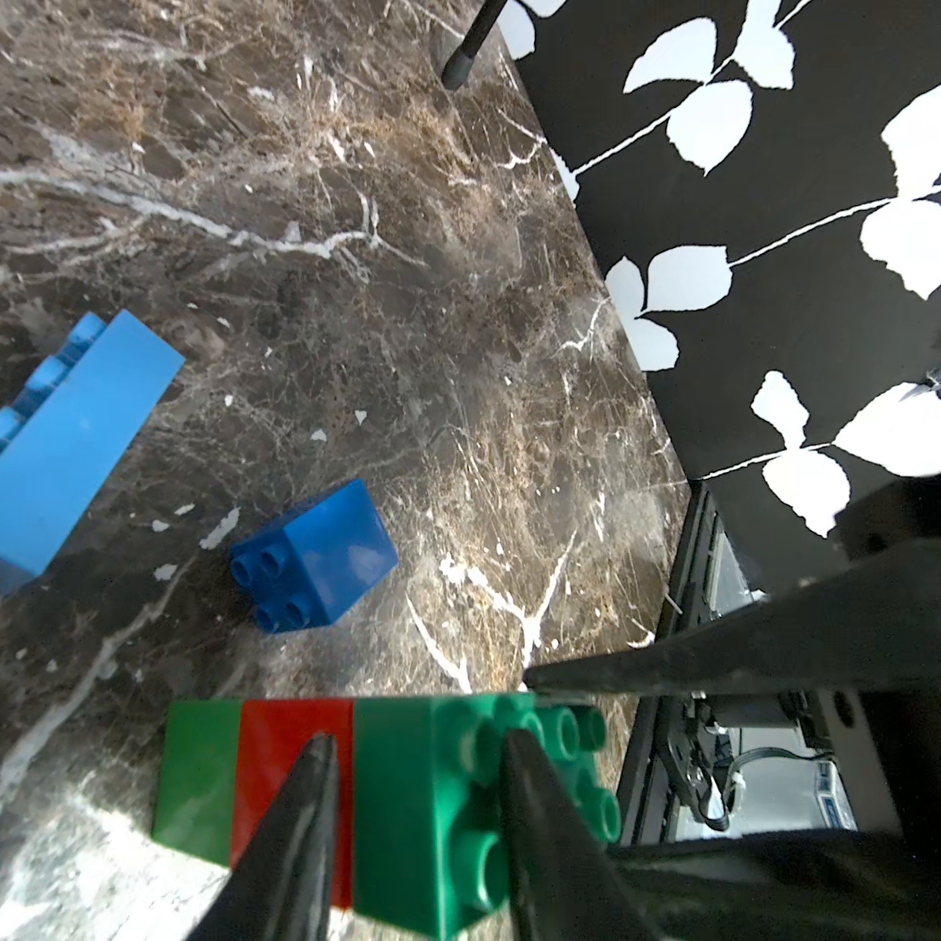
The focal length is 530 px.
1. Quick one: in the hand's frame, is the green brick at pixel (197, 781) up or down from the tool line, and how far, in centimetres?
4 centimetres down.
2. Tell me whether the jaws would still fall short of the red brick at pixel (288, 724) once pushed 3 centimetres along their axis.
No.
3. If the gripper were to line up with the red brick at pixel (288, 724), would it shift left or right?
Left.
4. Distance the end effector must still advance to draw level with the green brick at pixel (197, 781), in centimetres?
2 centimetres.
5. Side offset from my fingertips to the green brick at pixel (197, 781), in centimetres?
5 centimetres left.
